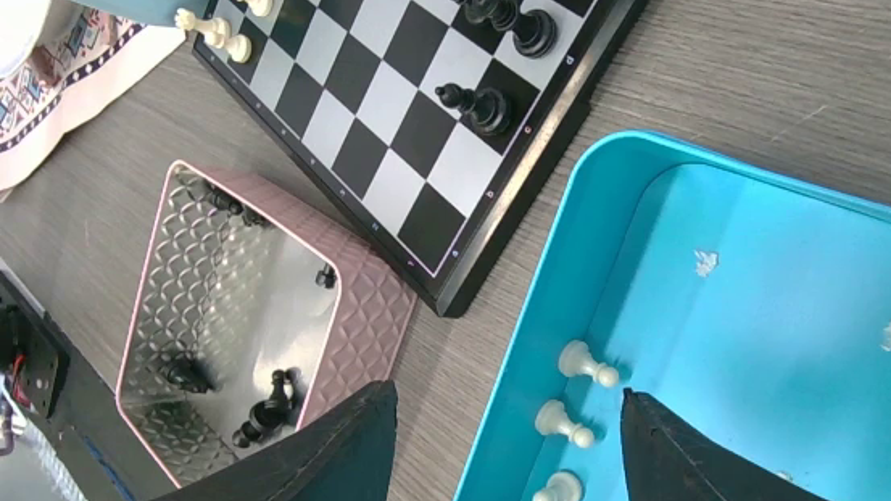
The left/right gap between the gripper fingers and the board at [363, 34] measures 7.7 centimetres left.
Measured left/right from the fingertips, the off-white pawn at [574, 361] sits 2.5 centimetres right.
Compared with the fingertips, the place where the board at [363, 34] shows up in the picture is higher.
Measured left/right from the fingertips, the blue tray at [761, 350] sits 9.0 centimetres right.
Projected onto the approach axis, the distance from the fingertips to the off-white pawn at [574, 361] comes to 7.0 centimetres.
